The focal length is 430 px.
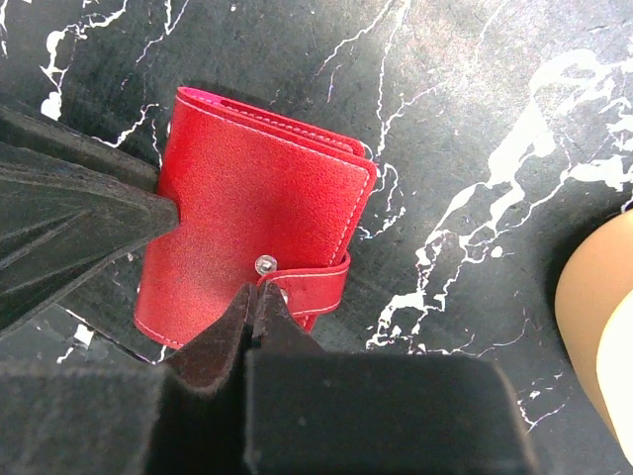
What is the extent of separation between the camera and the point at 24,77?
0.165 meters

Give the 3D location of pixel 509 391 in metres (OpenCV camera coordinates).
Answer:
(0.015, 0.012, 0.034)

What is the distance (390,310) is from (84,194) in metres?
0.129

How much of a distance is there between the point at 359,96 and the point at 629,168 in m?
0.099

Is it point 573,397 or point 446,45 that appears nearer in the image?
point 446,45

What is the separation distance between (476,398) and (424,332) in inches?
6.53

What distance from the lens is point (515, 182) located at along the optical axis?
16.5 cm

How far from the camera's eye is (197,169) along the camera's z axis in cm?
15.5

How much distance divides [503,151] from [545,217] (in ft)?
0.101

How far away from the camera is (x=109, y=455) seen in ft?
0.092

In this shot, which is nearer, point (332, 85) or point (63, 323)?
point (332, 85)

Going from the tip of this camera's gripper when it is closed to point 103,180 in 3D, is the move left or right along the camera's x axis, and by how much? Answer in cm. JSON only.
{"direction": "left", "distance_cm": 4.7}

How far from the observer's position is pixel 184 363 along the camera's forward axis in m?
0.075

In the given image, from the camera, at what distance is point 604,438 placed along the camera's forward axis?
0.669ft

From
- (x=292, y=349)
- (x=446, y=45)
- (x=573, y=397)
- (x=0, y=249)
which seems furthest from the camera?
(x=573, y=397)

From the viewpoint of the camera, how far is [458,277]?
0.594 feet

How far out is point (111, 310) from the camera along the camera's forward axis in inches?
8.00

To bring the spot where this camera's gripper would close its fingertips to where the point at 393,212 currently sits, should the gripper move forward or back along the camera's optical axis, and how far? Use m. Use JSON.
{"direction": "forward", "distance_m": 0.026}

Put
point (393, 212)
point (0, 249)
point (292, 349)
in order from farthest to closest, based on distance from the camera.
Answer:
point (393, 212), point (0, 249), point (292, 349)

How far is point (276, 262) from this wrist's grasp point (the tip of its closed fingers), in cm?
1.8

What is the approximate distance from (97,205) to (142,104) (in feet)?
0.179

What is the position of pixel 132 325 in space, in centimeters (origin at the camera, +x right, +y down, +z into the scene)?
(-9.2, 4.3, 20.5)

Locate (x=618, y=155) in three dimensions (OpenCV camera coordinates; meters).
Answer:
(0.106, -0.029, 0.159)

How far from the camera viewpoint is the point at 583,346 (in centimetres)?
15.0

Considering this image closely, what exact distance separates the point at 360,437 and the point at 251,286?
0.109m

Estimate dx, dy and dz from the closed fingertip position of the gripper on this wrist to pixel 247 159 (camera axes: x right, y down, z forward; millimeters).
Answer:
(-4, -47, 3)

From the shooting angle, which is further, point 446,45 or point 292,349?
point 446,45
